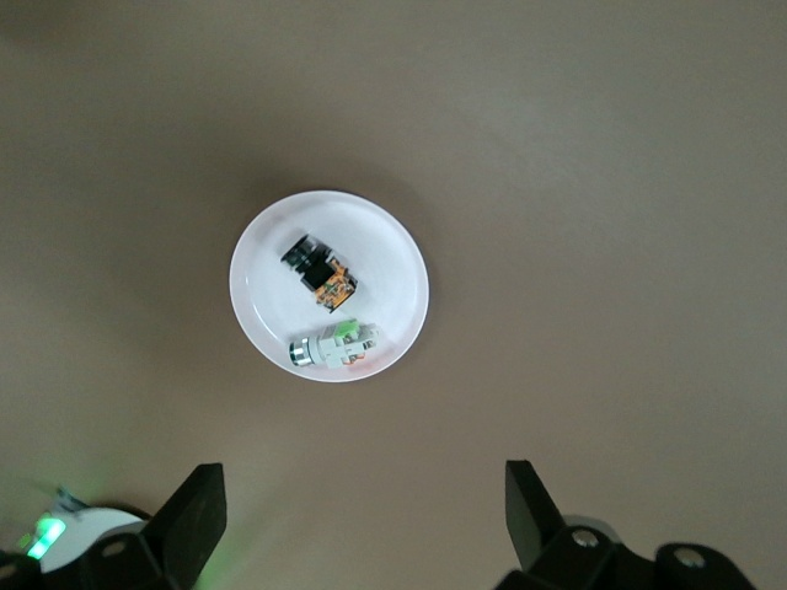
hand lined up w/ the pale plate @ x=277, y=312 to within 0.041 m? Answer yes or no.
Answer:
no
